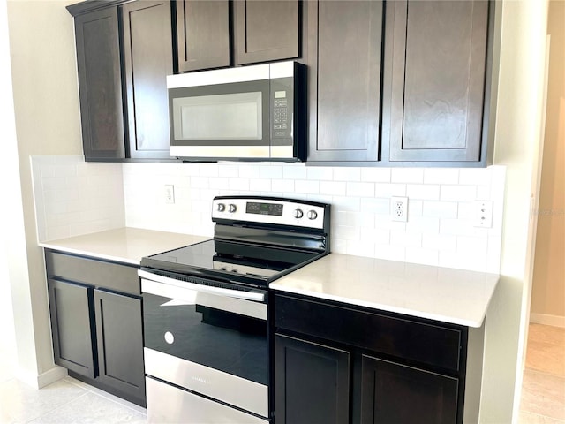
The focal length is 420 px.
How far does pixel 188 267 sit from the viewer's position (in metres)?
1.96

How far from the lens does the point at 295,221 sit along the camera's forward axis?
2.25m

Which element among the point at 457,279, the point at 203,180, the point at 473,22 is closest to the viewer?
the point at 473,22

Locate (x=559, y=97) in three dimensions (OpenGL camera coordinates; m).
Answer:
(2.15, 0.89, -3.30)

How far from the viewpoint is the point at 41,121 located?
2.52m

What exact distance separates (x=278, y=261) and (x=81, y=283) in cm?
118

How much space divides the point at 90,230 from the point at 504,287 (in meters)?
2.47

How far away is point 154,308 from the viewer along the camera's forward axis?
6.91 feet

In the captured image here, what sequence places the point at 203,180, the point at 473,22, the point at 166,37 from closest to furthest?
the point at 473,22, the point at 166,37, the point at 203,180

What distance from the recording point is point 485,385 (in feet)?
6.16

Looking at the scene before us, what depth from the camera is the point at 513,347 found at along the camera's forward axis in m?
1.81

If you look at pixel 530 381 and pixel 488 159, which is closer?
pixel 488 159

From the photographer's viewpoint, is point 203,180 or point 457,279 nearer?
point 457,279

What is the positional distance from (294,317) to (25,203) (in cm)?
180

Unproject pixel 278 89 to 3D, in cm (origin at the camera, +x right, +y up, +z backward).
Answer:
(-2, 53, -184)

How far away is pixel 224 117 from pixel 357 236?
883mm

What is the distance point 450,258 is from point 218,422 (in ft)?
4.30

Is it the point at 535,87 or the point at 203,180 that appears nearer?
the point at 535,87

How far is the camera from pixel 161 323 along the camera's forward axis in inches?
82.7

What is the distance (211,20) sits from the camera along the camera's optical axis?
2045 millimetres

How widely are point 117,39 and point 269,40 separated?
104cm

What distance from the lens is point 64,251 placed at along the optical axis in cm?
249

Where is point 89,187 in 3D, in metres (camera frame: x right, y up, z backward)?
(-1.28, 0.16, -2.81)
